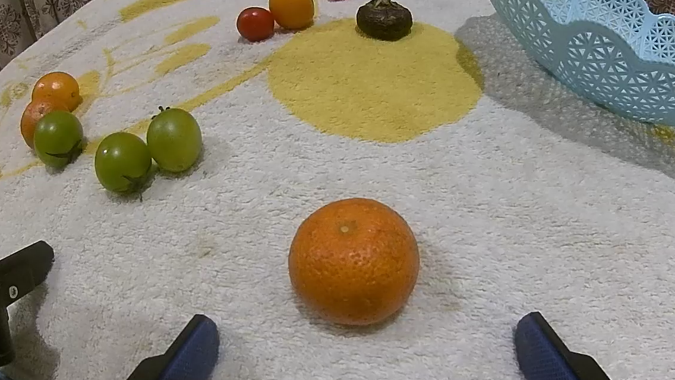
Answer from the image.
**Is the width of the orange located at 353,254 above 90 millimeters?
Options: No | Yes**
No

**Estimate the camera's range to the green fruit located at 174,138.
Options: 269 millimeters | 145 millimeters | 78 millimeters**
145 millimeters

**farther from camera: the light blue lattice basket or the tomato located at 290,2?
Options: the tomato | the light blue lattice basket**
the tomato

